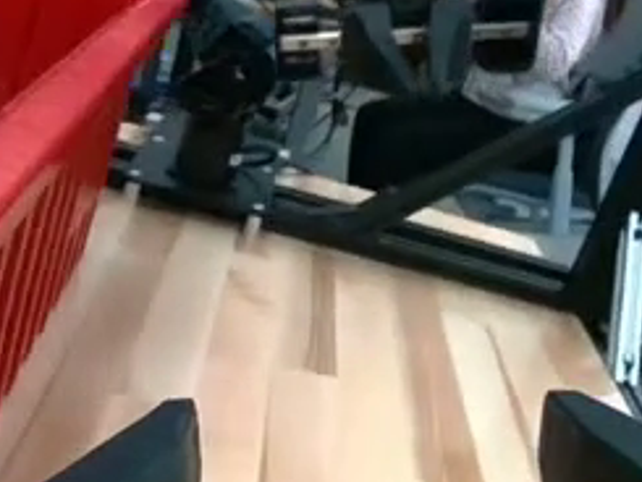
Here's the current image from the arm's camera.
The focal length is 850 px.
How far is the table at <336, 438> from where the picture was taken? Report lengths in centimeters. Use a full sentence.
The distance from the camera to the table at <336, 438> is 50.1 cm.

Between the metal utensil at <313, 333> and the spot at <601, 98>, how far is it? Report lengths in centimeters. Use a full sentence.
The camera can't see the metal utensil from here.

